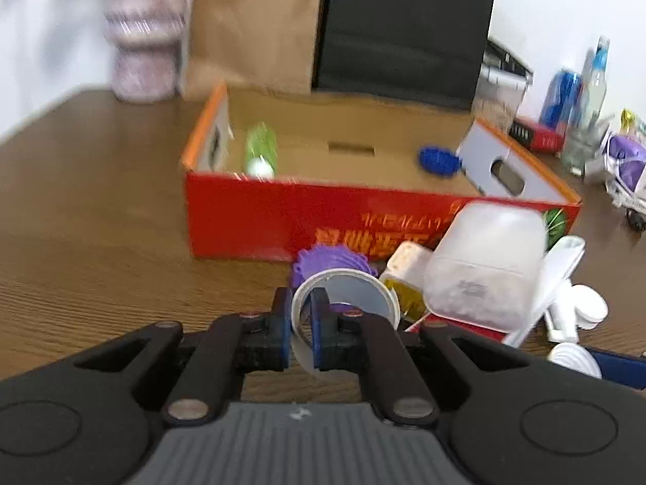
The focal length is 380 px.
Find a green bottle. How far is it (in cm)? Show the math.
Position in the image: (260, 149)
Edges: (244, 149), (276, 151)
Apparent size = √((276 - 244)² + (151 - 149)²) = 32 px
Actual size ≈ 3.4 cm
Distance from the camera = focal length × actual size / apparent size = 380 × 3.4 / 32 = 40.4 cm
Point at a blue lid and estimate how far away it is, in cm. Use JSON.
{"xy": [439, 160], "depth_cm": 44.0}
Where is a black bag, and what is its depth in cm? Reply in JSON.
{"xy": [406, 19], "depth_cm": 50.1}
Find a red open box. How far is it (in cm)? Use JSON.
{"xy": [371, 214], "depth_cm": 25.4}
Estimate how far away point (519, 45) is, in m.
0.613
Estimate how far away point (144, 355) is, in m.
0.075
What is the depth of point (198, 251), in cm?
26.4
